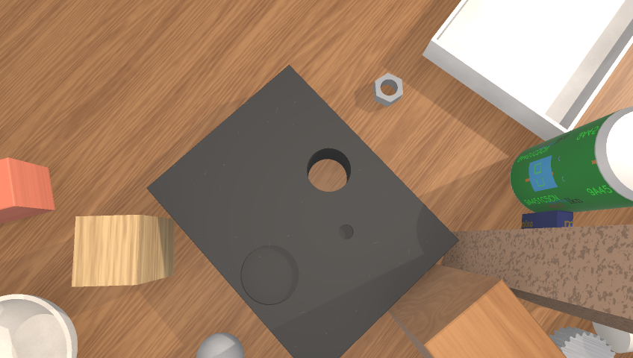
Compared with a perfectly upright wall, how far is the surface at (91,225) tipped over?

90 deg

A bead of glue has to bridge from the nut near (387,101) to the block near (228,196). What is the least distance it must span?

0.048 m

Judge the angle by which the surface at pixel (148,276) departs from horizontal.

90 deg

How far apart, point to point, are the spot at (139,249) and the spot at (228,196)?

0.077 m

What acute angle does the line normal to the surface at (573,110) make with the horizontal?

1 deg

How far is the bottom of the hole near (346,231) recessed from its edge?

0.005 m

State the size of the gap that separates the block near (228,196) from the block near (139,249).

0.010 m

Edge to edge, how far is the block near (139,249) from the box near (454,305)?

0.191 m

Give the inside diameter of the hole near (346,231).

0.012 m

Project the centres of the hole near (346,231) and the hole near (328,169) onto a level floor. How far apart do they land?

0.053 m

